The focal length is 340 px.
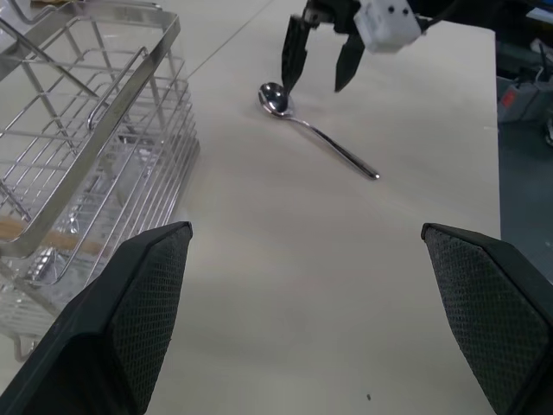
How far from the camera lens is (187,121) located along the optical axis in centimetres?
28.9

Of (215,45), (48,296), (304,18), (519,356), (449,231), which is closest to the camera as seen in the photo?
(519,356)

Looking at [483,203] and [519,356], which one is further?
[483,203]

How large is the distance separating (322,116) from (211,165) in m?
0.14

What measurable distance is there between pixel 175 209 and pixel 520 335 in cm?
26.8

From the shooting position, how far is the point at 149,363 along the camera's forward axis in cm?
7.1

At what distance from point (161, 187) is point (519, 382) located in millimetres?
258

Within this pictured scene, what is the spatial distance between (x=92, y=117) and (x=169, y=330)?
0.15 meters

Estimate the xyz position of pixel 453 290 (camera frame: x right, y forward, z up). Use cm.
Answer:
(4.5, 8.7, -2.0)

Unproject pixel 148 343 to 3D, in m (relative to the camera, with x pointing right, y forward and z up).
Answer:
(-0.026, 0.070, -0.027)

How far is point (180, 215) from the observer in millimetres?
293

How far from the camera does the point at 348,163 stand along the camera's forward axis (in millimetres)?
342

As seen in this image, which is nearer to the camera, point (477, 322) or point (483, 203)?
point (477, 322)

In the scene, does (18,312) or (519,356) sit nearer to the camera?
(519,356)

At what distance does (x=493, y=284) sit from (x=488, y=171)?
334mm

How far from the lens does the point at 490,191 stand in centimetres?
33.0

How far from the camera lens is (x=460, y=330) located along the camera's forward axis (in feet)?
0.27

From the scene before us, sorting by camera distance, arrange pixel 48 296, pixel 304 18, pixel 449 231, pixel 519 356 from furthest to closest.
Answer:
pixel 304 18 → pixel 48 296 → pixel 449 231 → pixel 519 356

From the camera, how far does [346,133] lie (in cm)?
37.1

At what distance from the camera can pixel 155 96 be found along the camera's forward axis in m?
0.22

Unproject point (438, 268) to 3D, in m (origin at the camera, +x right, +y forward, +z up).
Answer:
(0.045, 0.096, -0.016)

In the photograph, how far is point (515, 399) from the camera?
0.06m

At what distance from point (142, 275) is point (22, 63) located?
0.22 m
